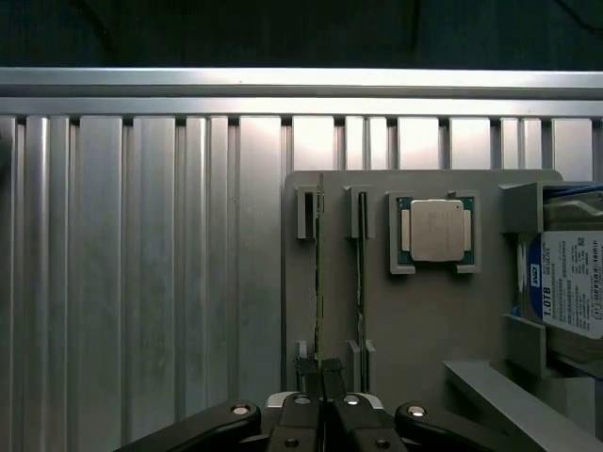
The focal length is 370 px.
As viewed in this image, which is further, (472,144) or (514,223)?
(472,144)

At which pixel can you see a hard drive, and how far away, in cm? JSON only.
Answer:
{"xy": [570, 283], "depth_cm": 21.4}

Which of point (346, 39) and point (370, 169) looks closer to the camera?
point (370, 169)

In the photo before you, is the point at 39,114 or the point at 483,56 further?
the point at 483,56

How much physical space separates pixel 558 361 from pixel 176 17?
4.174ft

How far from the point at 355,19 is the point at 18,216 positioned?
1.143m

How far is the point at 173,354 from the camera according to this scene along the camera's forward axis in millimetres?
273

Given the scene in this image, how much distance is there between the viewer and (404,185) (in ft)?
0.889

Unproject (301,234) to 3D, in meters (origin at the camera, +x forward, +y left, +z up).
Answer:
(0.249, 0.000, -0.002)

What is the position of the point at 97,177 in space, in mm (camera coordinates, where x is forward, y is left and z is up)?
(275, 152, 40)

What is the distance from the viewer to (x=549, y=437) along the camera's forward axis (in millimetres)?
172

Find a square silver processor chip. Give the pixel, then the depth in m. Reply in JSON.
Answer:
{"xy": [435, 231], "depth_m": 0.256}

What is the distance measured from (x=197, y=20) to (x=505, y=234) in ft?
3.817

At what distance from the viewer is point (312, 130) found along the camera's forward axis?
0.279 m

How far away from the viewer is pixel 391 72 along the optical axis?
11.08 inches

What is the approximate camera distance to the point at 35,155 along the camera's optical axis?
10.80 inches

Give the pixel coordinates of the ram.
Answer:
(319, 273)

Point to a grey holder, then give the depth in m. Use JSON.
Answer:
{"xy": [415, 321], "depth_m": 0.268}

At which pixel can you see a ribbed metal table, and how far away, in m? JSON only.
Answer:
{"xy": [142, 265], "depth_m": 0.274}

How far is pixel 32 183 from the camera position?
274 millimetres

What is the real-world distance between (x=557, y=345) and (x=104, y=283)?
1.013 feet

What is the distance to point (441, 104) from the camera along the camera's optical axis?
0.281 m
